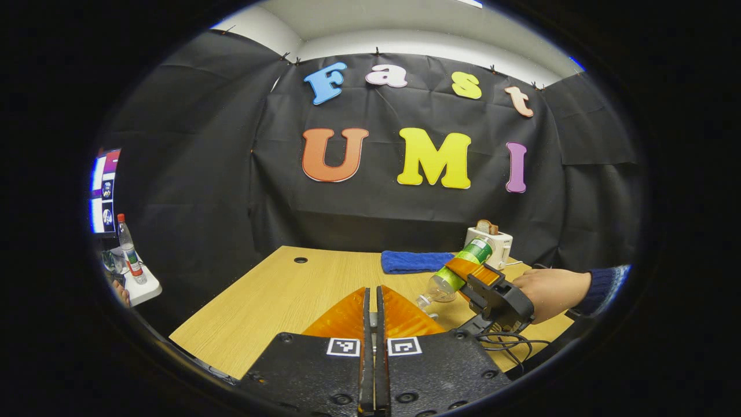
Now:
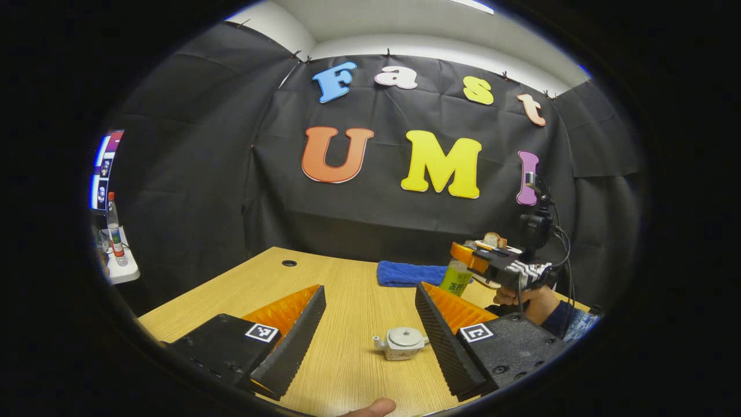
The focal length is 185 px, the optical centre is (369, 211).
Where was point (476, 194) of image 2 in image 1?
[467, 185]
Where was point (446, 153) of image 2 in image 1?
[437, 148]
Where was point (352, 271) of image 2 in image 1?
[358, 263]
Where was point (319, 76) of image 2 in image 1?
[311, 77]
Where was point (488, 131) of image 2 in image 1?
[477, 124]
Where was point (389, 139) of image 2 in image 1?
[384, 138]
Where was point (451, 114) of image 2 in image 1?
[441, 110]
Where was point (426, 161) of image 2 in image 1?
[420, 156]
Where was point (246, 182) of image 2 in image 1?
[250, 186]
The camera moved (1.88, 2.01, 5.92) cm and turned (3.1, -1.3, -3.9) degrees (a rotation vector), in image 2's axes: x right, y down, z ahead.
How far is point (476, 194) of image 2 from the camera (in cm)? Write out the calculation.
Same point in image 1: (467, 185)
Lens distortion: too large to triangulate
Estimated depth ≈ 67.2 cm
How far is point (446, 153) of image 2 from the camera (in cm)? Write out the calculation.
Same point in image 1: (437, 148)
Lens distortion: too large to triangulate
Estimated depth ≈ 69.6 cm
